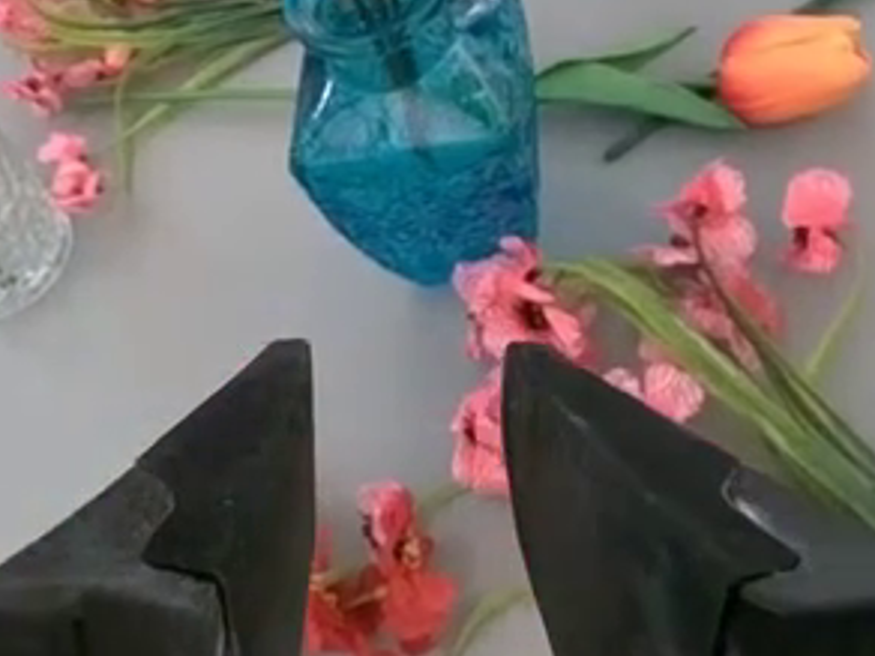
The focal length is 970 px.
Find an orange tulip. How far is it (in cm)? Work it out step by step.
Pixel: (798, 64)
Endpoints: (794, 16), (794, 118)
Apparent size = 118 − 16 = 102 px
Actual size ≈ 3.3 cm
Depth = focal length × actual size / apparent size = 970 × 3.3 / 102 = 31.4 cm
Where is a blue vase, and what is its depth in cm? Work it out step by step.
Pixel: (412, 148)
Endpoints: (298, 106), (532, 97)
Apparent size = √((532 − 298)² + (106 − 97)²) = 234 px
Actual size ≈ 6.6 cm
Depth = focal length × actual size / apparent size = 970 × 6.6 / 234 = 27.4 cm
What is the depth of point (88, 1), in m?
0.467
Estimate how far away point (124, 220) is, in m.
0.420
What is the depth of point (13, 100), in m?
0.491
